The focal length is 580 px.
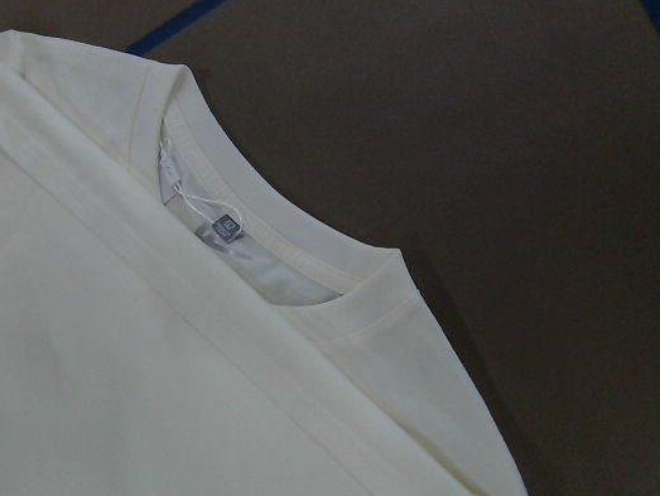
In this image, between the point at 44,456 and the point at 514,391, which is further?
the point at 44,456

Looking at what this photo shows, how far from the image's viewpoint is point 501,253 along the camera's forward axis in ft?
0.920

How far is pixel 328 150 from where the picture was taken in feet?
1.011

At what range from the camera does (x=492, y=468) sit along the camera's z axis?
0.278 metres

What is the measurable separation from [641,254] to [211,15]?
257mm

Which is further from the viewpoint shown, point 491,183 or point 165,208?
point 165,208

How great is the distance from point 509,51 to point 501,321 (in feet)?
0.428

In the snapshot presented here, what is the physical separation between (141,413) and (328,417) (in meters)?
0.112

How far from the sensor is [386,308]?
294 mm

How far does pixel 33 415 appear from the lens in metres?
0.360

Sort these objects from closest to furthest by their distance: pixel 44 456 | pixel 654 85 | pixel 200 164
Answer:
pixel 654 85 < pixel 200 164 < pixel 44 456

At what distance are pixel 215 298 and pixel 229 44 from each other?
0.468 ft

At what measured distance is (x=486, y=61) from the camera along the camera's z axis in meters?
0.285

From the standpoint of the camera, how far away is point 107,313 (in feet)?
1.123

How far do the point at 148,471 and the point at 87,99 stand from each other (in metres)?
0.222

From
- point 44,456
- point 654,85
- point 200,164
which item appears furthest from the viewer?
point 44,456

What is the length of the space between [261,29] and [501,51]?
0.427ft

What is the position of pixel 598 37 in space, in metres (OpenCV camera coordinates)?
(0.125, -0.098, 0.269)

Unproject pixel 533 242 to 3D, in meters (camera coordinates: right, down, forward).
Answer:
(0.096, -0.002, 0.276)

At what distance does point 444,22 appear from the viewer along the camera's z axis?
29.1 cm

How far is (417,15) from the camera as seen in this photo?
29.5 centimetres

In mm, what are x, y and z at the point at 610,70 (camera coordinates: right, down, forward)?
(129, -82, 267)

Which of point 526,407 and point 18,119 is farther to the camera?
point 18,119
